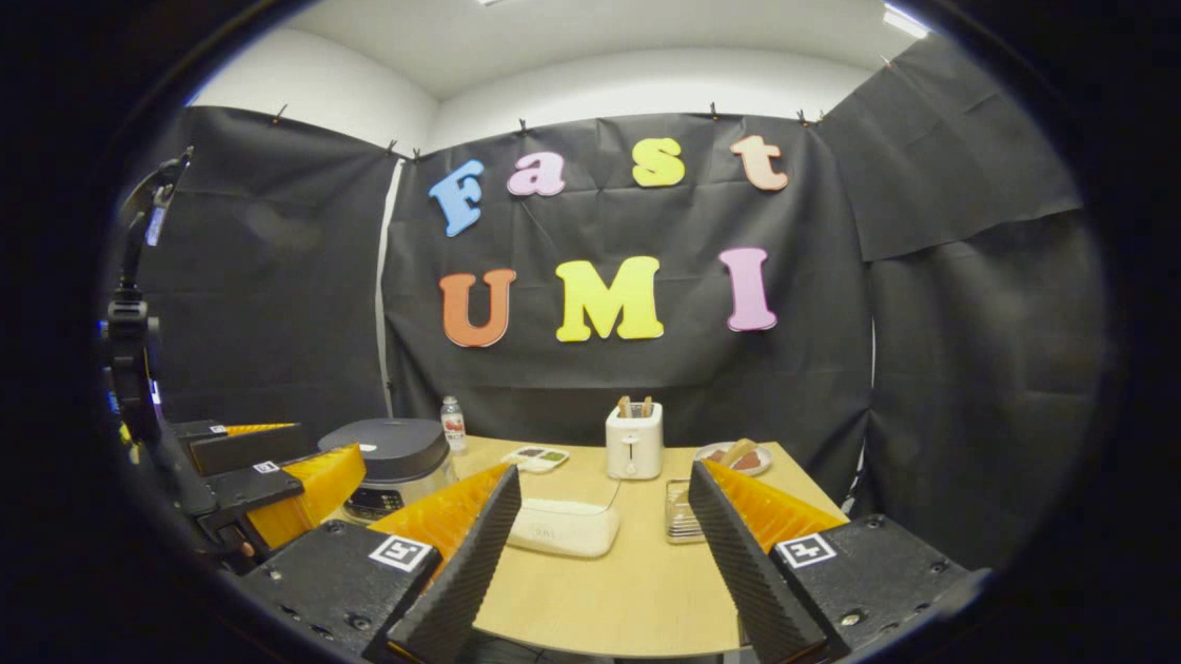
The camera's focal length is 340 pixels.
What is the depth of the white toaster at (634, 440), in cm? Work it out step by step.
Physical size ≈ 13.1 cm
Edge pixels: (606, 440), (662, 440)
Size in pixels = 662 - 606 = 56 px
Depth = focal length × physical size / size in pixels = 340 × 13.1 / 56 = 79.5 cm
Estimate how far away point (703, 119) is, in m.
1.108
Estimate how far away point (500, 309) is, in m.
1.173
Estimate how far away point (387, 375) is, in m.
1.235
